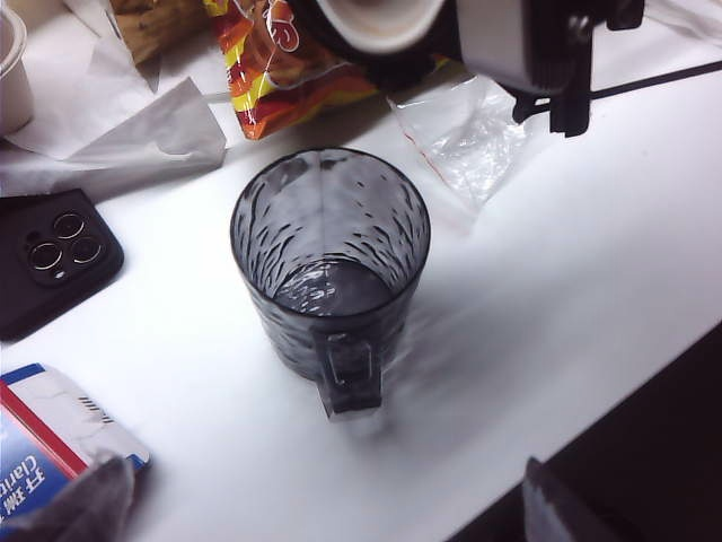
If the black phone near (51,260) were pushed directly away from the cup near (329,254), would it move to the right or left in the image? left
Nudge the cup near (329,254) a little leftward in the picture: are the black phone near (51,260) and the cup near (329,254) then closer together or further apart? closer together
